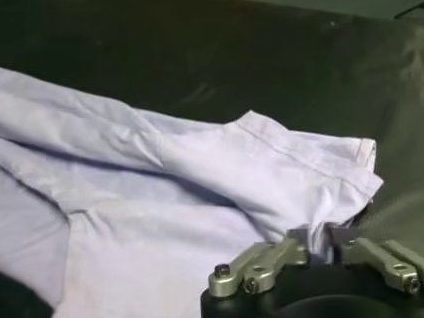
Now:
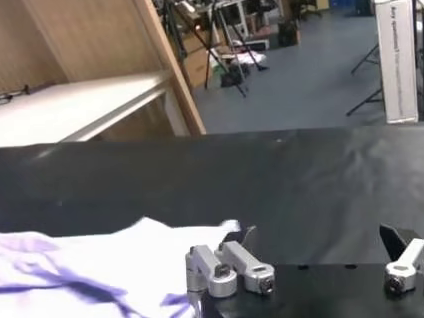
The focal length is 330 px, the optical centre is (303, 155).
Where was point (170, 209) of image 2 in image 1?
[210, 73]
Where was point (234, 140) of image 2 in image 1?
[283, 14]
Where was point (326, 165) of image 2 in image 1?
[380, 61]
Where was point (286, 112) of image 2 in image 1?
[330, 1]
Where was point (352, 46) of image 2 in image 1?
out of view
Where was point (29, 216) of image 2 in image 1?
[68, 52]
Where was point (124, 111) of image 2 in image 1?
out of view
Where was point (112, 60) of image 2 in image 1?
out of view
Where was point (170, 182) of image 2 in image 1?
[211, 45]
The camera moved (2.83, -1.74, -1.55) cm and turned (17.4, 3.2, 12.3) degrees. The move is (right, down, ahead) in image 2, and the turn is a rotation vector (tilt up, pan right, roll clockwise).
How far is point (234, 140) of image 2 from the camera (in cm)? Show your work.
Same point in image 1: (283, 14)
Lens distortion: small
Without the rotation = (283, 14) rotated by (-17.4, -3.2, -12.3) degrees = (249, 129)
Parallax in x = 249 − 234 = 15 px
Pixels from centre = 249 − 303 = -54 px
Depth = (focal length × move right − pixels from centre × move ahead) / parallax = (330 × 2.83 − (-54) × (-1.55)) / 15 = (933.9 − 83.7) / 15 = 850.2 / 15 = 56.7 cm
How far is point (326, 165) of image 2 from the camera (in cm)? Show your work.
Same point in image 1: (380, 61)
Lens distortion: small
Without the rotation = (380, 61) rotated by (-17.4, -3.2, -12.3) degrees = (348, 152)
Parallax in x = 348 − 326 = 22 px
Pixels from centre = 348 − 303 = 45 px
Depth = (focal length × move right − pixels from centre × move ahead) / parallax = (330 × 2.83 − 45 × (-1.55)) / 22 = (933.9 − (-69.75)) / 22 = 1003.65 / 22 = 45.6 cm
